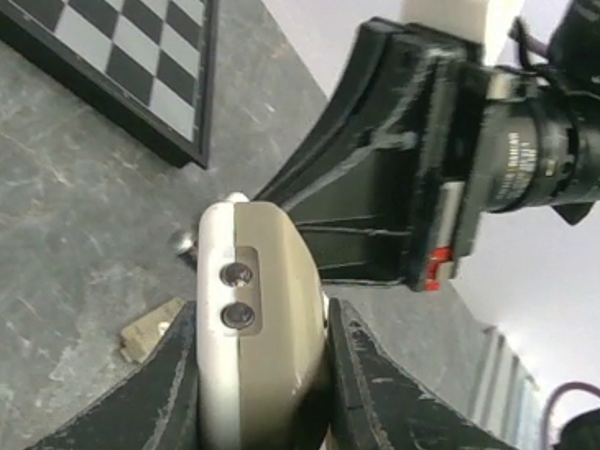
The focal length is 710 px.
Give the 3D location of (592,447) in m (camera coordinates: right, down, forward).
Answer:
(0.201, 0.153, 0.491)

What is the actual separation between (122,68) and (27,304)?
0.592ft

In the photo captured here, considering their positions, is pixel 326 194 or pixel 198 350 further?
pixel 326 194

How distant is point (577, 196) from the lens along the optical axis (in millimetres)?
326

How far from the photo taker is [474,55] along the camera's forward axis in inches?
10.65

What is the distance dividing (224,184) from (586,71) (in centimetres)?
27.3

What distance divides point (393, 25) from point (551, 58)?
0.253 ft

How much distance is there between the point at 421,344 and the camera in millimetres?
641

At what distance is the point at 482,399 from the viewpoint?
2.247ft

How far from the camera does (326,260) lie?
291 mm

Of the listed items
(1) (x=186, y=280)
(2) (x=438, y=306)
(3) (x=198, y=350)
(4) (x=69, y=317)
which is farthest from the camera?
(2) (x=438, y=306)

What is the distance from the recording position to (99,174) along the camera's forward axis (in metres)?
0.403

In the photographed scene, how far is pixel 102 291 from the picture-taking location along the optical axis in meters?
0.360

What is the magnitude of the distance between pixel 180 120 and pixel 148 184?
0.172 ft

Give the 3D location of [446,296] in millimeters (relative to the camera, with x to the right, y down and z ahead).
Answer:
(153, 75, 751)

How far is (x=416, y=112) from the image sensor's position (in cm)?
27.0

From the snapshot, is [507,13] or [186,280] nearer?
[507,13]

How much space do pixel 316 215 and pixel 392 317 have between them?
352 millimetres

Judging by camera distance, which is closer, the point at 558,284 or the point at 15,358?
the point at 15,358

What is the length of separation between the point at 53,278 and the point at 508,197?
21.3 centimetres

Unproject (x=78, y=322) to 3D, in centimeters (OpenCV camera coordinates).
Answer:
(-10.6, 4.7, 33.6)

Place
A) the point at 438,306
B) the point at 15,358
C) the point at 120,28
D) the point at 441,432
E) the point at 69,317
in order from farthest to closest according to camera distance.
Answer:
the point at 438,306, the point at 120,28, the point at 69,317, the point at 15,358, the point at 441,432

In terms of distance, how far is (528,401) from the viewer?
78.2 centimetres
